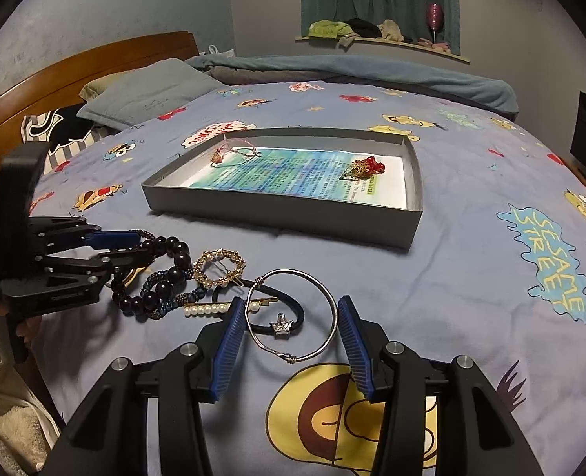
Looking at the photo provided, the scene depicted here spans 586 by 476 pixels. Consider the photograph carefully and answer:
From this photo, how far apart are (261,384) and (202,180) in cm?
26.7

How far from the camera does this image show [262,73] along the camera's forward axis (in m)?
1.029

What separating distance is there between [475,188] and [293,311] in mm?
270

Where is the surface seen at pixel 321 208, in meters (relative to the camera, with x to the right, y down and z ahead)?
(0.021, -0.022, 0.175)

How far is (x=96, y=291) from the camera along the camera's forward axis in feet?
0.416

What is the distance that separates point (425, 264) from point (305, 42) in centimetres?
241.1

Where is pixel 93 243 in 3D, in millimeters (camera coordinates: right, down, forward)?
(-189, 4, 171)

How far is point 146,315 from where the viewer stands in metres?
0.158

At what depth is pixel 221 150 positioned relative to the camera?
0.369m

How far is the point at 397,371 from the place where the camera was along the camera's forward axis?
0.064 meters

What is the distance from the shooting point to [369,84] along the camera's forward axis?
93.2cm

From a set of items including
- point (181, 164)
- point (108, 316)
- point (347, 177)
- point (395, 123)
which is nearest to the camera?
point (108, 316)

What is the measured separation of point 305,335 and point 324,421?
0.173 feet

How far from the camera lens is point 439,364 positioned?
68mm

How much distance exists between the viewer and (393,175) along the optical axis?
0.260 m

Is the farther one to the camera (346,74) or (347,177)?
(346,74)

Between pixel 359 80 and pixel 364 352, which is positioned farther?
pixel 359 80

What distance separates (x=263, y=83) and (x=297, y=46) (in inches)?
49.91

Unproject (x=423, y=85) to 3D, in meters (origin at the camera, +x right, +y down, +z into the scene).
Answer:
(0.593, -0.697, 0.818)

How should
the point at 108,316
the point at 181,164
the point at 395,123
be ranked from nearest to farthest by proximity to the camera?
the point at 108,316
the point at 181,164
the point at 395,123

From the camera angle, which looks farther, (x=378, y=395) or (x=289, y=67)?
(x=289, y=67)

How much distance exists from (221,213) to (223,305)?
0.322 feet

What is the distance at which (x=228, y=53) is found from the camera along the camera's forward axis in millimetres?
1585
